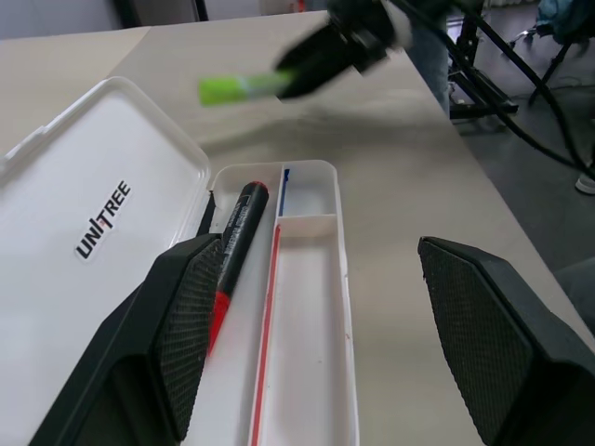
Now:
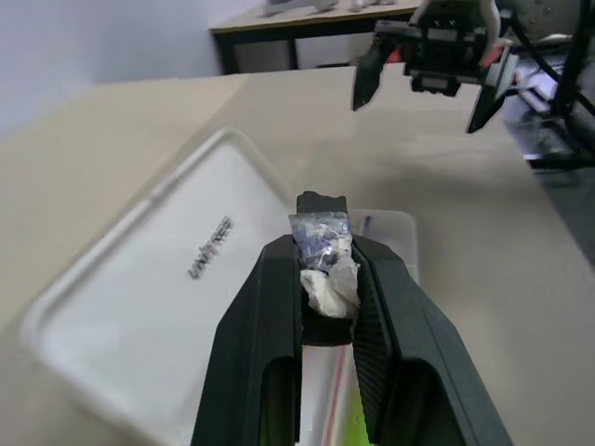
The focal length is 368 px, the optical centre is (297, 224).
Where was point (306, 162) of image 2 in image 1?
[218, 116]
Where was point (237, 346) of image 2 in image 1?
on the gripper
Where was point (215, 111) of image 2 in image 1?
[111, 67]
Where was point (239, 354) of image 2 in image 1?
on the gripper
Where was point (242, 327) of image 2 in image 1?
on the gripper
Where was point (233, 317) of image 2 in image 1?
on the gripper
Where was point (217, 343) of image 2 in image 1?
on the gripper
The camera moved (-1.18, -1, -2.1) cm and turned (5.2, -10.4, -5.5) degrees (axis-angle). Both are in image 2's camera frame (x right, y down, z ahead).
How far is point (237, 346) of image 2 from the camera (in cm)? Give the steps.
Same point in image 1: it moves with the camera, so can't triangulate
Depth ≈ 6.3 cm
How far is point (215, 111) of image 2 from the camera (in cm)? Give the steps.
Same point in image 1: (111, 67)
Lens distortion: small
With the camera's turn undone = (111, 67) rotated by (-5.2, 10.4, 5.5) degrees = (206, 102)
Parallax in x = 206 - 215 = -9 px, too small to triangulate
Depth ≈ 58.5 cm
